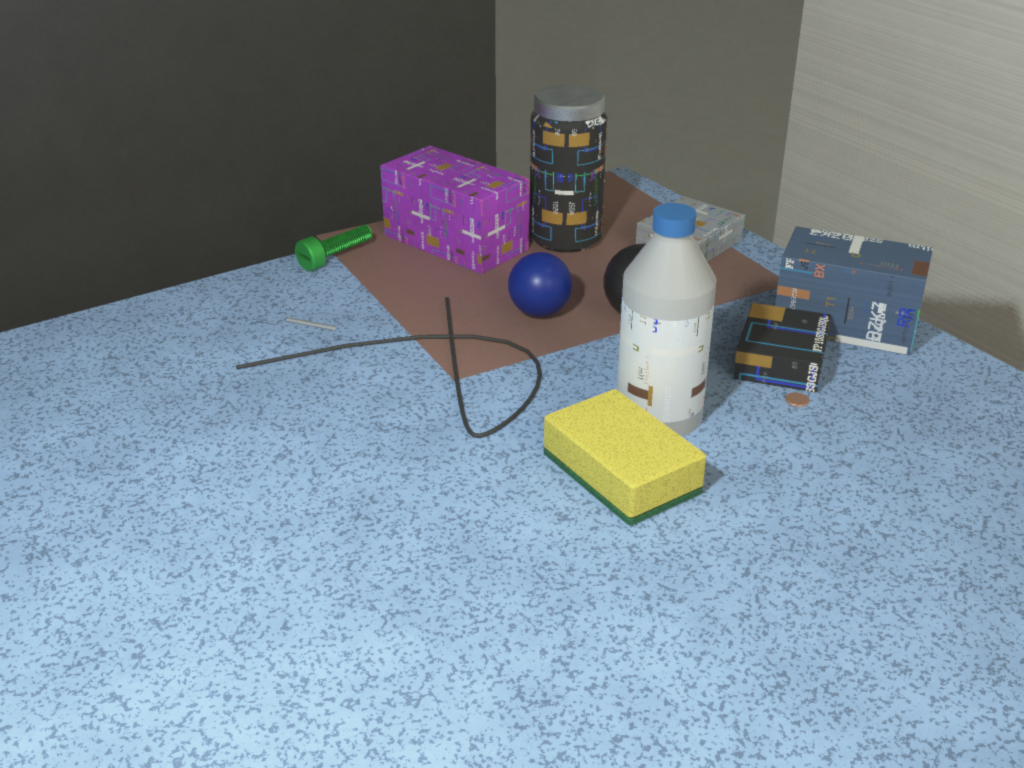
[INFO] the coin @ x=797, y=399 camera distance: 37.1 in.
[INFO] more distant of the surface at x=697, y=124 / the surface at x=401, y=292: The surface at x=697, y=124.
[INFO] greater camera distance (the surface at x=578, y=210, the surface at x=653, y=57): The surface at x=653, y=57.
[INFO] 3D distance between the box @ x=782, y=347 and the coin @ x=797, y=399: 1.8 in.
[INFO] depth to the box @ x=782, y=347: 37.8 in.
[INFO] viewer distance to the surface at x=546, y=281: 40.2 in.
